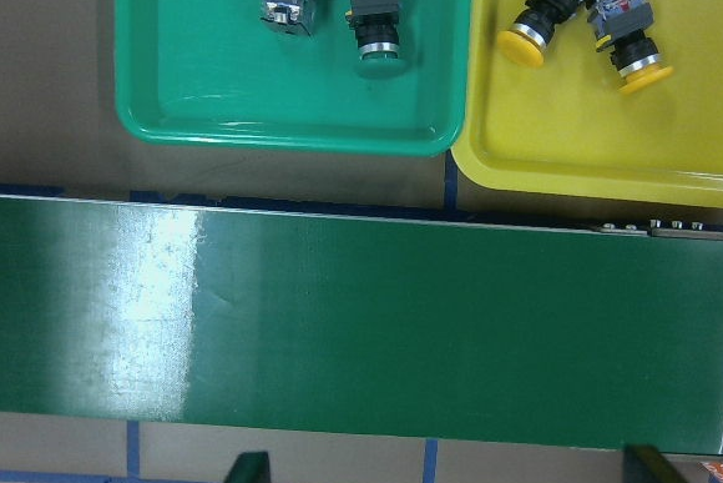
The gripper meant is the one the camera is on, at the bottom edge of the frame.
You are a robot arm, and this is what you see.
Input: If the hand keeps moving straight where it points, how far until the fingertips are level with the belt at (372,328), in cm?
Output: 22.9 cm more.
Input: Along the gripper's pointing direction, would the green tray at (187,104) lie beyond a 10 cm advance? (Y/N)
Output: Y.
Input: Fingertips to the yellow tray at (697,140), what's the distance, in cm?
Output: I estimate 37.9 cm.
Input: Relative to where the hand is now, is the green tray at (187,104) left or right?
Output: My answer: left.
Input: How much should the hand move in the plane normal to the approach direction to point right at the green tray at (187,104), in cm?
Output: The gripper should go 17.1 cm to the left and 13.7 cm up.
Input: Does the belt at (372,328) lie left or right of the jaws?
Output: left
